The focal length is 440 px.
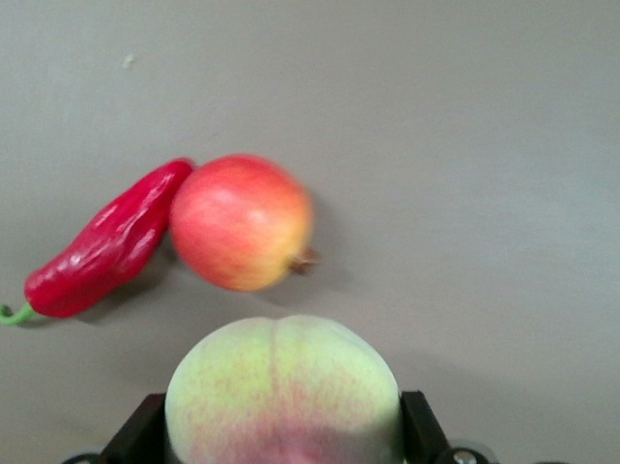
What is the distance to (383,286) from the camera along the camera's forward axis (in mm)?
280

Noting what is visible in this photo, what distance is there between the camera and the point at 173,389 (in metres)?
0.133

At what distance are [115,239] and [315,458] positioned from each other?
193mm

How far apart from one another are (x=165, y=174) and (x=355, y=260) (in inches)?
5.12

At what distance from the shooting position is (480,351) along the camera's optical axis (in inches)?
10.81

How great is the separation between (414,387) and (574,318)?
0.361 feet

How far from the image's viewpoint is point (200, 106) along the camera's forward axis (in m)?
0.291

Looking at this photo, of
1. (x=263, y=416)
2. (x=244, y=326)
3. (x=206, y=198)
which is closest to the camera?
(x=263, y=416)

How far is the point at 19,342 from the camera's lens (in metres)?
0.302

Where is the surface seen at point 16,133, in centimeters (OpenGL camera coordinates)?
(-20.3, 6.8, -30.3)

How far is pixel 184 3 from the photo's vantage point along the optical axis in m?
0.293

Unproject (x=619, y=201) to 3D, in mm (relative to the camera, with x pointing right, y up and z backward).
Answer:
(193, 19, -268)

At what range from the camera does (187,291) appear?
0.958ft

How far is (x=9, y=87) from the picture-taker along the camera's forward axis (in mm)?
303

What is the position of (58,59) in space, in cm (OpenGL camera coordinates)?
(-17.2, 11.8, -30.0)

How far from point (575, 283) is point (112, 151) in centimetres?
31.4

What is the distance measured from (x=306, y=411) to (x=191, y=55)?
0.252 m

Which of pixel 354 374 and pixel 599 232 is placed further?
pixel 599 232

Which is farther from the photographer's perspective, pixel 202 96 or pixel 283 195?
pixel 202 96

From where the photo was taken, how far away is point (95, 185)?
0.298 meters

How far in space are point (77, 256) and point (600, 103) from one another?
0.333 meters

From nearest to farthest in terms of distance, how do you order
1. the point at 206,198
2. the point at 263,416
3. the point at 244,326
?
the point at 263,416 < the point at 244,326 < the point at 206,198
